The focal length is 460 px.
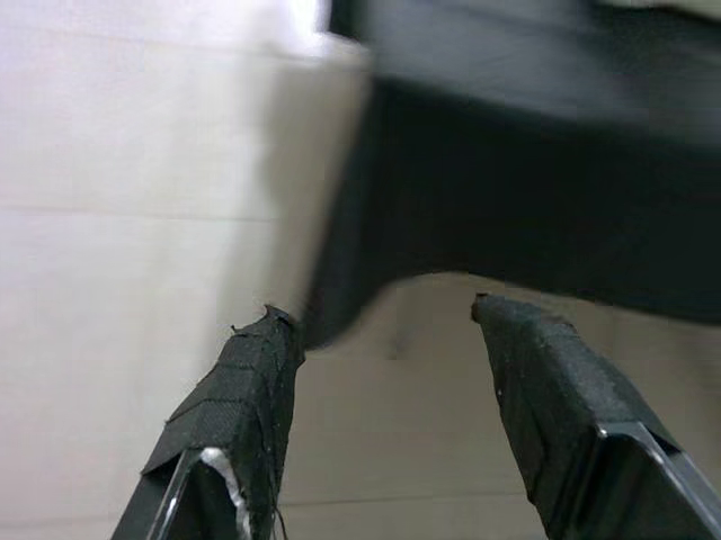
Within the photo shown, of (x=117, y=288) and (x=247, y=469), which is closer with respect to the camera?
(x=247, y=469)

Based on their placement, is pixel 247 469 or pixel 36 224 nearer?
pixel 247 469

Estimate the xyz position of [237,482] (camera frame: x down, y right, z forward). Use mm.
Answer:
(29, -18, 62)

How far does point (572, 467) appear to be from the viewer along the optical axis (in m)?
0.063

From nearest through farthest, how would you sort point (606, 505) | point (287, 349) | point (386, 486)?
1. point (606, 505)
2. point (287, 349)
3. point (386, 486)

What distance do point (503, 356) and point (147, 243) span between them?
905 mm

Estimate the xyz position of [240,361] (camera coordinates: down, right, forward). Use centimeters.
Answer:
(1.5, -2.1, 7.6)

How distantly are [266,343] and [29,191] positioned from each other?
1025 millimetres

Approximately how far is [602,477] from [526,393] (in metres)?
0.018

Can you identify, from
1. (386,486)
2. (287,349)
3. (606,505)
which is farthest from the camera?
(386,486)

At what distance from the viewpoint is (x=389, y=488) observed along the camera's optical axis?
0.794 m

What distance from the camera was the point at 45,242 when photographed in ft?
2.767

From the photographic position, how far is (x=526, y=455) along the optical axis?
76 mm

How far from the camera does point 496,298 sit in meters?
0.099

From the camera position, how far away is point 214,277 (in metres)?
0.870

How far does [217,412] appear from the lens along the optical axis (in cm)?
6.6

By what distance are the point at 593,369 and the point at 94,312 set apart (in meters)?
0.910

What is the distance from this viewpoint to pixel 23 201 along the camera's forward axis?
86.3cm

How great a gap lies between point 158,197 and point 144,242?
0.103m

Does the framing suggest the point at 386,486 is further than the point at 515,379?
Yes

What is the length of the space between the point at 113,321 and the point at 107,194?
26.6 centimetres

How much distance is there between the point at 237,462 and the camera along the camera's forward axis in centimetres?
6.2

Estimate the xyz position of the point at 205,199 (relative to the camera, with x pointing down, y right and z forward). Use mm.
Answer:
(-145, -326, 932)
